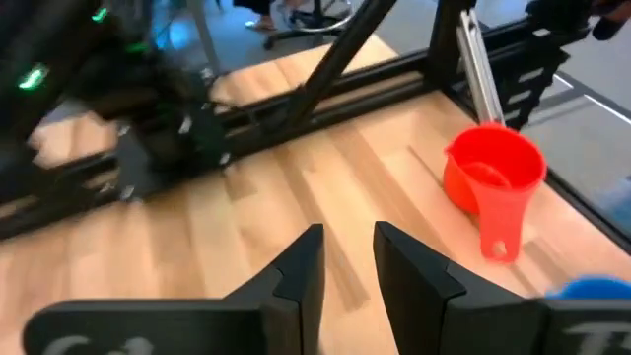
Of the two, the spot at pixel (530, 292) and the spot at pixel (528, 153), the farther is the spot at pixel (528, 153).
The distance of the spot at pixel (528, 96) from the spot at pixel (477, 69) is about twenty-three centimetres.
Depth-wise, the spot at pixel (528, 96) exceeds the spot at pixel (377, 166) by eighteen centimetres.
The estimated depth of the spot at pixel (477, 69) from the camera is thirty-eight centimetres.
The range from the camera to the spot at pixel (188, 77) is thirty centimetres.
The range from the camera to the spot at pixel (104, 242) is thirty-three centimetres.
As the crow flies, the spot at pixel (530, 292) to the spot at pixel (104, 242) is forty-one centimetres.
